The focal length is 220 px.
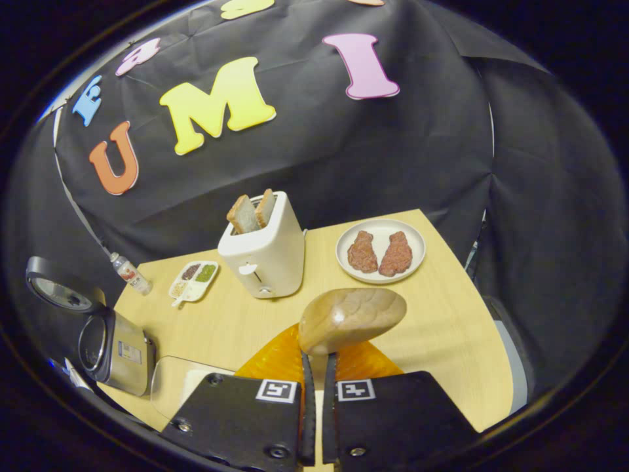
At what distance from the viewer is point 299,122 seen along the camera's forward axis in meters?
0.527

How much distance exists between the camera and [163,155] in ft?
1.758

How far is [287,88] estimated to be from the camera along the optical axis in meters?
0.461

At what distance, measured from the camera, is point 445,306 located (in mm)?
301

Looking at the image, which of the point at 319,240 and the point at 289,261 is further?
the point at 319,240

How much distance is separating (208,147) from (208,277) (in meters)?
0.451

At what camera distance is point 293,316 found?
0.384 metres

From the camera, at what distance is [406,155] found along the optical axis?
58.5 cm

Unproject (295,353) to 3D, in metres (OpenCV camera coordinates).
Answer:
(-0.010, 0.071, 0.097)

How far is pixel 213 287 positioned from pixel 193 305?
0.082 meters

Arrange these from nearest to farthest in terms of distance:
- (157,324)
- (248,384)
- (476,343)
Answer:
(248,384)
(476,343)
(157,324)

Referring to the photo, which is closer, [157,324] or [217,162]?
[157,324]

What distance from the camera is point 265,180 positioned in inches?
24.89

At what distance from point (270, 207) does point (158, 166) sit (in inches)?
20.15

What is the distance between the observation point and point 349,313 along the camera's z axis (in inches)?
2.95

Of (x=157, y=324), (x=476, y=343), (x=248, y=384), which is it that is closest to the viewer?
(x=248, y=384)

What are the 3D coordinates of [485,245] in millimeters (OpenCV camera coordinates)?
(769, 44, 721)

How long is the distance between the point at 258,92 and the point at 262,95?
1.9 cm

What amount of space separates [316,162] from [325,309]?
0.598 meters

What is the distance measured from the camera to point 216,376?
0.202ft

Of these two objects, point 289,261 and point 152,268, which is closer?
point 289,261

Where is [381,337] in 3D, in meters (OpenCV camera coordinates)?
(0.109, 0.188, 0.296)

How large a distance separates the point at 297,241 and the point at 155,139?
0.642m
